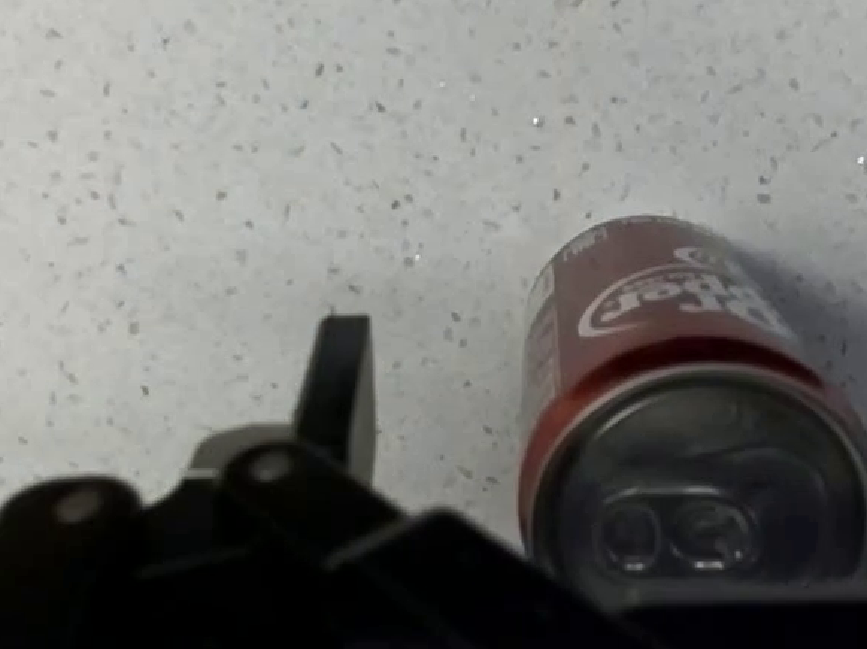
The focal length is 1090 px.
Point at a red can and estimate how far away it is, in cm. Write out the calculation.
Pixel: (699, 485)
Opposite edges: (526, 425), (829, 387)
Apparent span = √((829 - 526)² + (425 - 387)²) = 305 px
Real span ≈ 4.7 cm
Depth = focal length · real span / apparent span = 1090 · 4.7 / 305 = 16.8 cm
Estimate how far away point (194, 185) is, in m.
0.262
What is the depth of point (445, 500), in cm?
27.5
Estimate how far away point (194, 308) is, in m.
0.268
